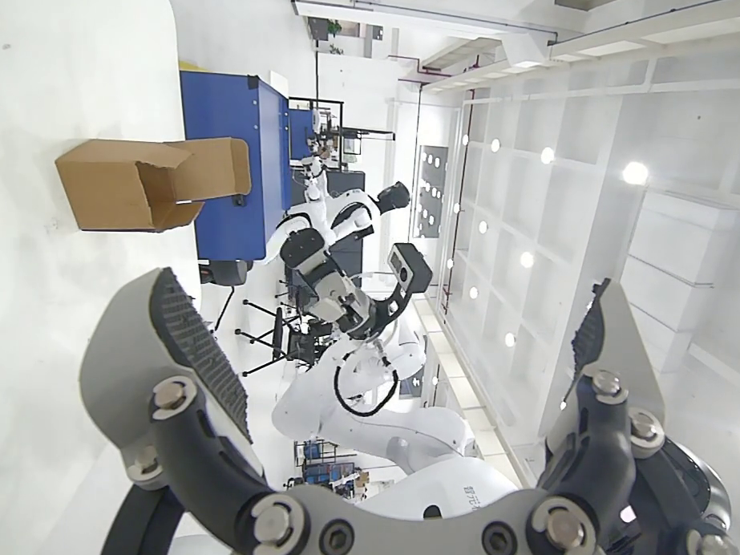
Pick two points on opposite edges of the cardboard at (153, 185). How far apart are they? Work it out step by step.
Real size ≈ 10.7 cm
Endpoints: (153, 143), (154, 231)
Size in the image = √((154 - 153)² + (231 - 143)²) = 88 px
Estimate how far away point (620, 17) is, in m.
4.047
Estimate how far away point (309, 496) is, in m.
0.064
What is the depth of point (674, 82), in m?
3.766
